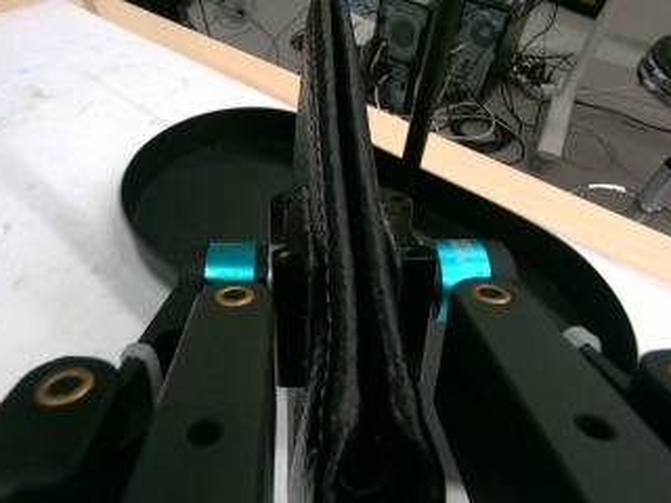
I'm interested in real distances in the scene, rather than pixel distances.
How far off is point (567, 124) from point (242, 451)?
1.67 m

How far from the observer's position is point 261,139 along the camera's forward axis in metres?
0.33

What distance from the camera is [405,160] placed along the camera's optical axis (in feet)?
0.89

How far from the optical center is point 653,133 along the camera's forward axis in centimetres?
161.8

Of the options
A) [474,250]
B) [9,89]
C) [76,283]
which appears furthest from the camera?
[9,89]

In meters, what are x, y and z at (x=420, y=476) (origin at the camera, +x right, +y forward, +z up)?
(0.012, 0.065, -0.032)

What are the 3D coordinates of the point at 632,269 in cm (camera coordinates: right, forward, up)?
(18.4, 29.7, -1.1)

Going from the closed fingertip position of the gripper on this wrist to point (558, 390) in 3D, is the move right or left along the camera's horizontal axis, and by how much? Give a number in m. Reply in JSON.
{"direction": "right", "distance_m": 0.028}

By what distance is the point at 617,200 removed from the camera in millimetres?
1255

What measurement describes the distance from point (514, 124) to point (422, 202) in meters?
1.44

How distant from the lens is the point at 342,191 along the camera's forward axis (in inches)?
3.75

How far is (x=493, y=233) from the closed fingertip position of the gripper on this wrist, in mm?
195

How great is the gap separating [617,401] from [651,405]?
0.037 ft

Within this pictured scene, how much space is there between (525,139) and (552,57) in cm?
51.6

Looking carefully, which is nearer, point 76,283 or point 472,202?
point 76,283

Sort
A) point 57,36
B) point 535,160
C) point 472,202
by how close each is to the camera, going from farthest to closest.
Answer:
point 535,160 → point 57,36 → point 472,202

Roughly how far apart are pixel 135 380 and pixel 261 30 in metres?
2.00

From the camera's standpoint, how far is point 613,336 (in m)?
0.23

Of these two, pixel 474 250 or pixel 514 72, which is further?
pixel 514 72

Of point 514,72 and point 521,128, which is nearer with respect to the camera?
point 521,128

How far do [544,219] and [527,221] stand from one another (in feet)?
0.29

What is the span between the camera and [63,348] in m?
0.22

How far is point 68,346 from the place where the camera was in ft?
0.72

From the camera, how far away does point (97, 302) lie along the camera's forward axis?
0.24 meters

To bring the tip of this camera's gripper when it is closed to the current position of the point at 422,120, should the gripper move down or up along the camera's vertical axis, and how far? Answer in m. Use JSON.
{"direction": "up", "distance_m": 0.077}

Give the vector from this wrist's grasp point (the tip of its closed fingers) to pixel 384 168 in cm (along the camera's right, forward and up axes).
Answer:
(3.2, 18.8, 6.0)

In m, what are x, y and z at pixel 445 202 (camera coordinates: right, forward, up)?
(0.068, 0.289, 0.031)
